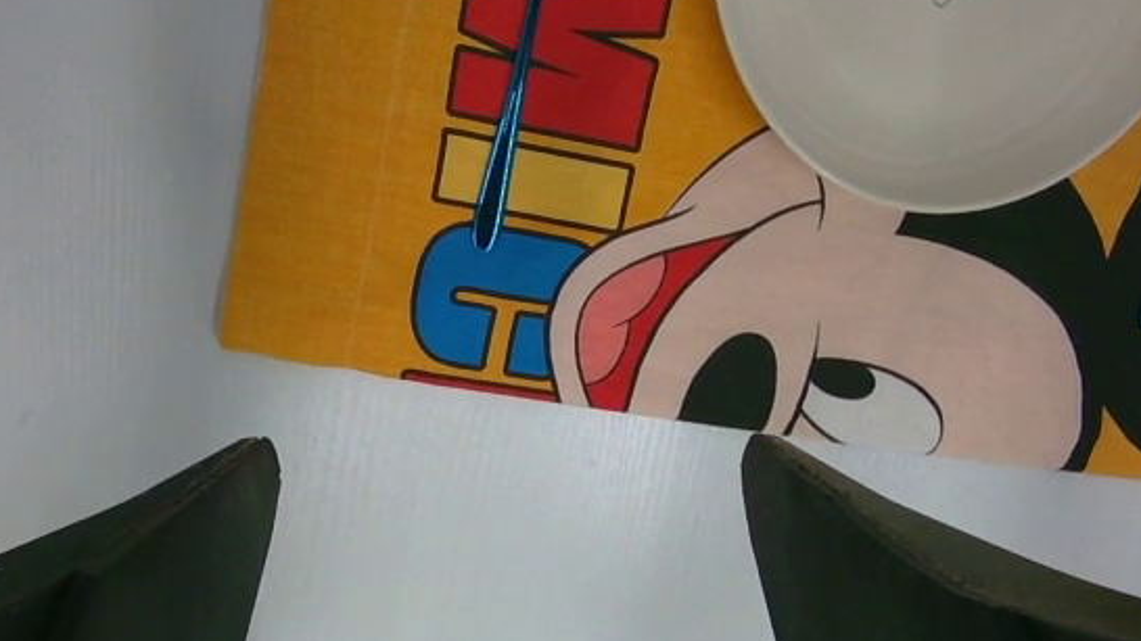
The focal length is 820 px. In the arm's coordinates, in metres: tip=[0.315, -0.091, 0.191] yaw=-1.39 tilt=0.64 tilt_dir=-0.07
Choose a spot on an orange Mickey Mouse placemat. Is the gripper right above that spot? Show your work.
Orange Mickey Mouse placemat: at (673, 274)
Spot straight below the gripper: (429, 295)
Error right in the picture ≈ 0.098 m
Error up in the picture ≈ 0.006 m
Picture right, in the arm's axes = (cos(yaw), sin(yaw)) = (cos(-1.39), sin(-1.39)) = (0.180, -0.984)
Picture up, in the arm's axes = (-sin(yaw), cos(yaw)) = (0.984, 0.180)
Move = error right × picture right + error up × picture up = 0.098 × (0.180, -0.984) + 0.006 × (0.984, 0.180) = (0.024, -0.095) m
New position = tip + move = (0.315, -0.091) + (0.024, -0.095) = (0.339, -0.186) m
Length of the move = √(0.024² + (-0.095)²) = 0.098 m
Lined up (within 0.02 m)? 0.098 ≥ 0.02, so no
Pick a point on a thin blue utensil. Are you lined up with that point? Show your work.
Thin blue utensil: at (494, 195)
Spot straight below the gripper: (429, 295)
Error right in the picture ≈ 0.025 m
Error up in the picture ≈ 0.038 m
Picture right, in the arm's axes = (cos(yaw), sin(yaw)) = (cos(-1.39), sin(-1.39)) = (0.180, -0.984)
Picture up, in the arm's axes = (-sin(yaw), cos(yaw)) = (0.984, 0.180)
Move = error right × picture right + error up × picture up = 0.025 × (0.180, -0.984) + 0.038 × (0.984, 0.180) = (0.042, -0.018) m
New position = tip + move = (0.315, -0.091) + (0.042, -0.018) = (0.357, -0.109) m
Length of the move = √(0.042² + (-0.018)²) = 0.046 m
Lined up (within 0.02 m)? 0.046 ≥ 0.02, so no
